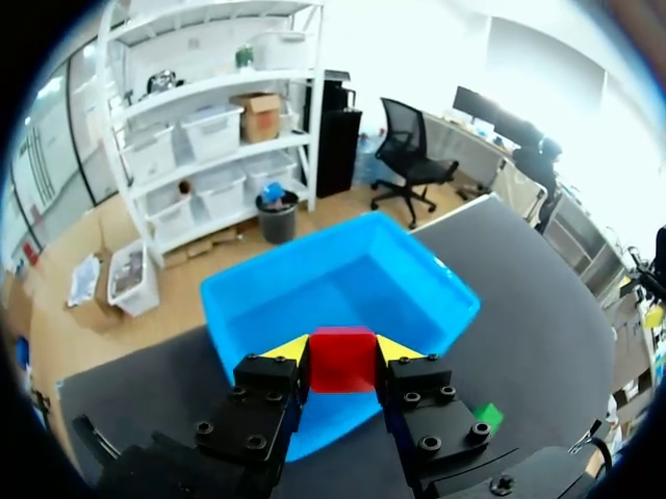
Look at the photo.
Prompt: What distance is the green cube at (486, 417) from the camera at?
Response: 14.2cm

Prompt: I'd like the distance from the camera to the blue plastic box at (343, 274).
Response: 28.6cm

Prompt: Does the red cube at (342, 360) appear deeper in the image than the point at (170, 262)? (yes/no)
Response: No

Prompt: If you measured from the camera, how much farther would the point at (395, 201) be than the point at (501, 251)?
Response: 138.6cm

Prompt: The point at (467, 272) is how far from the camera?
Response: 32.1cm

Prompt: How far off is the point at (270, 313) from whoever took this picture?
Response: 23.3cm

